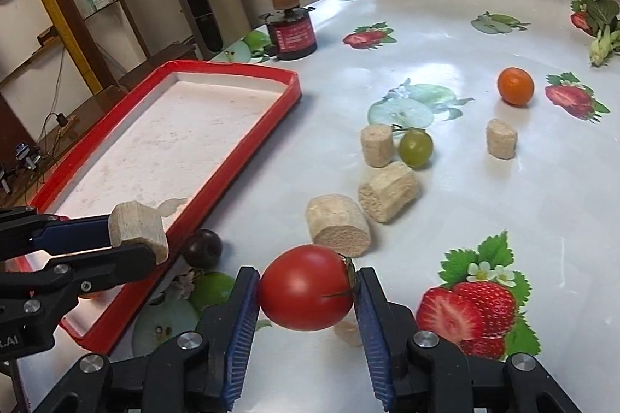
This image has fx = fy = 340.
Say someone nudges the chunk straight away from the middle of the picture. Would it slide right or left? Left.
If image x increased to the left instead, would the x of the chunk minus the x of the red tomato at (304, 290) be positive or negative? Positive.
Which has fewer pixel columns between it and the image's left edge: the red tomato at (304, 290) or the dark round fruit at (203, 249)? The dark round fruit.
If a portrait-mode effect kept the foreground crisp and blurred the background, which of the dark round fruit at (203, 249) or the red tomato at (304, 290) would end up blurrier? The dark round fruit.
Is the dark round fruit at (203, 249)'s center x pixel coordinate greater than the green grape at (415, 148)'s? No.
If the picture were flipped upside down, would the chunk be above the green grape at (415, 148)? Yes.
